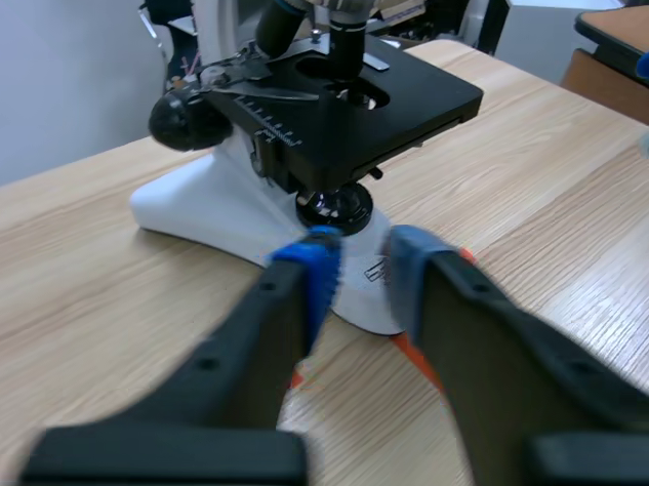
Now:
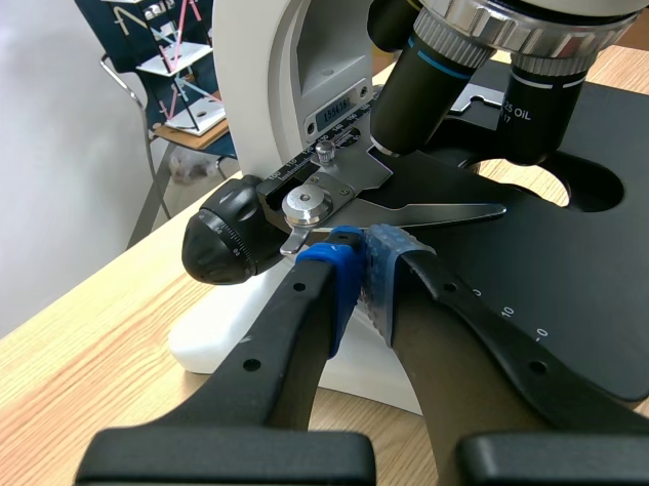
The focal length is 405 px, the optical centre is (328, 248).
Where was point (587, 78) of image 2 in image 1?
[522, 107]
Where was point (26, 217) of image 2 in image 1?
[36, 130]
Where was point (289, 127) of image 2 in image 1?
[230, 44]
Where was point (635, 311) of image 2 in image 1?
[353, 149]
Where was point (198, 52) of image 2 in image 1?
hidden
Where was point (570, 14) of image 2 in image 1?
out of view
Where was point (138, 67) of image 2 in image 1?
[170, 22]
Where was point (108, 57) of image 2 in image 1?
[145, 7]
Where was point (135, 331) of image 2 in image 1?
[106, 200]
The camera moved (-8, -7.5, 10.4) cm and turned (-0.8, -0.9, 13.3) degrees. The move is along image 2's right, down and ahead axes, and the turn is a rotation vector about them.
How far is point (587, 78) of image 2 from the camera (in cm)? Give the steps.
Match in image 1: (522, 107)
Lens distortion: small
Corrected for the turn = (522, 107) rotated by (0.8, 0.9, -13.3) degrees = (492, 57)
Parallax in x = 492 − 587 = -95 px
Pixels from centre = 492 − 328 = 164 px
Depth = (focal length × move right − pixels from centre × move ahead) / parallax = (405 × (-8) − 164 × 10.4) / (-95) = (-3240 − 1705.6) / (-95) = -4945.6 / (-95) = 52.1 cm
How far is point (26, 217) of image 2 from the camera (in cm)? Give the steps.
Match in image 1: (36, 130)
Lens distortion: small
Corrected for the turn = (36, 130) rotated by (0.8, 0.9, -13.3) degrees = (25, 194)
Parallax in y = 194 − 217 = -23 px
Pixels from centre = 194 − 248 = -54 px
Depth = (focal length × move down − pixels from centre × move ahead) / parallax = (405 × (-7.5) − (-54) × 10.4) / (-23) = (-3037.5 − (-561.6)) / (-23) = -2475.9 / (-23) = 107.6 cm
